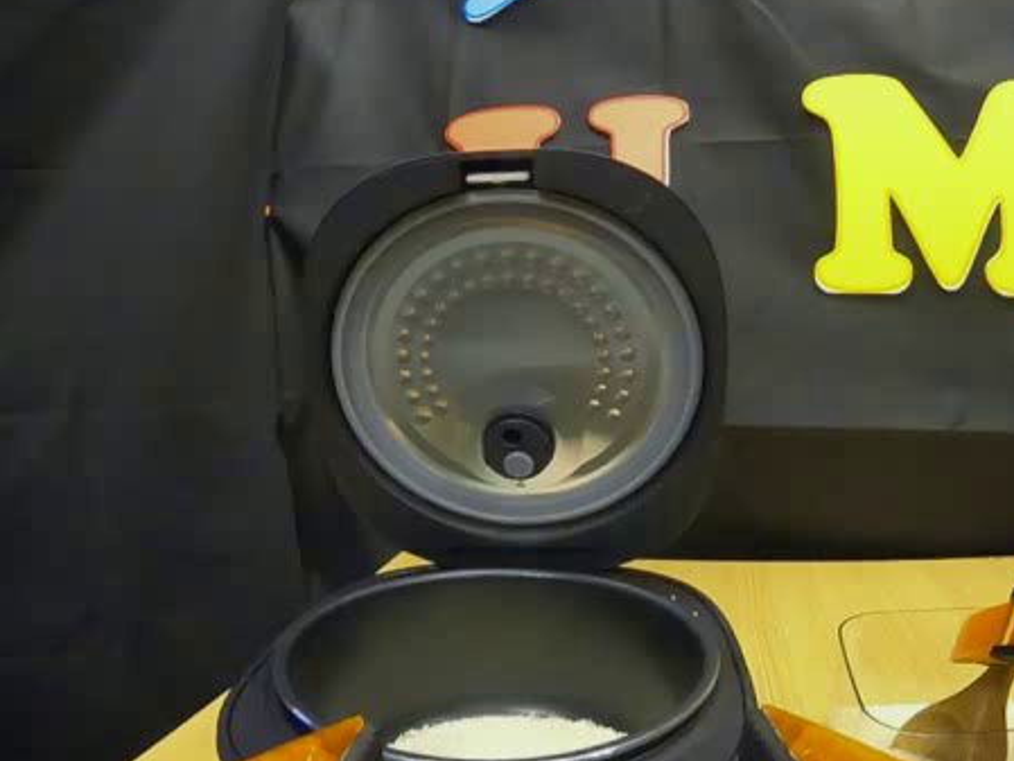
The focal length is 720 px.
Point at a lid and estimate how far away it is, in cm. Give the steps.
Pixel: (509, 272)
Endpoints: (319, 359), (721, 359)
Span in pixels = 721 - 319 = 402 px
Physical span ~ 20.1 cm
Depth = focal length * physical span / span in pixels = 720 * 20.1 / 402 = 36.0 cm
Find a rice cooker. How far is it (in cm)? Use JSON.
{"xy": [509, 403], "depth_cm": 36.8}
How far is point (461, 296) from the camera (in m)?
0.341
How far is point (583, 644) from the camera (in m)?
0.359
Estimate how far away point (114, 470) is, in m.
0.758
